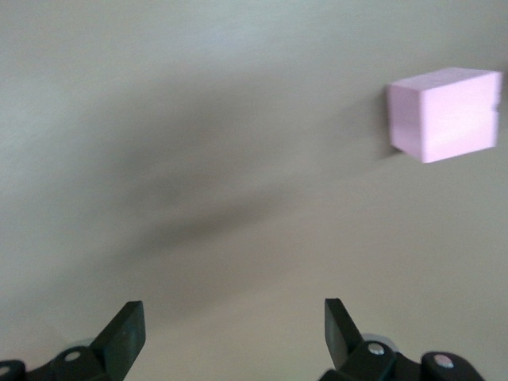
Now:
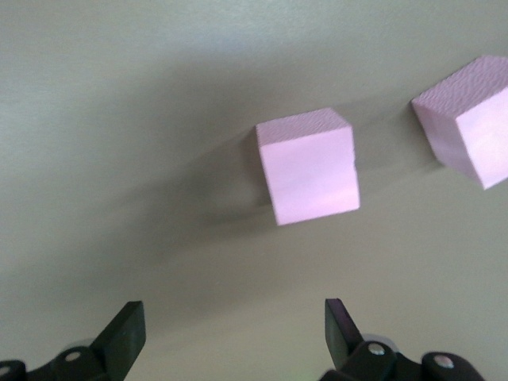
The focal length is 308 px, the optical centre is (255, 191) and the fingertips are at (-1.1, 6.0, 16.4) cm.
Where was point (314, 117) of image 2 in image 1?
[447, 72]
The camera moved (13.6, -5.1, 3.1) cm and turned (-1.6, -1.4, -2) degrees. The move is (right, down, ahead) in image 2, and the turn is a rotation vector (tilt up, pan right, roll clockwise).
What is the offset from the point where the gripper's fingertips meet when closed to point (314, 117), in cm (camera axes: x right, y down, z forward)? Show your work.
Same point in image 1: (447, 72)
Lens distortion: small
Corrected for the turn = (447, 72) rotated by (1.6, 1.4, 2) degrees = (464, 67)
Shift in x = 464 - 314 = 150 px
Pixels from centre = 464 - 255 = 209 px
Depth = (focal length * move right - pixels from centre * move ahead) / shift = (308 * 13.6 - 209 * 3.1) / 150 = (4188.8 - 647.9) / 150 = 3540.9 / 150 = 23.6 cm
Right of the camera = (x - centre x) * depth / focal length = (314 - 255) * 23.6 / 308 = 4.5 cm
Down from the camera = (y - centre y) * depth / focal length = (117 - 191) * 23.6 / 308 = -5.7 cm
From the fingertips = (right, down, depth) - fingertips = (4.5, -5.7, 23.6) - (-1.1, 6.0, 16.4) = (5.6, -11.7, 7.2) cm
Between the fingers? no
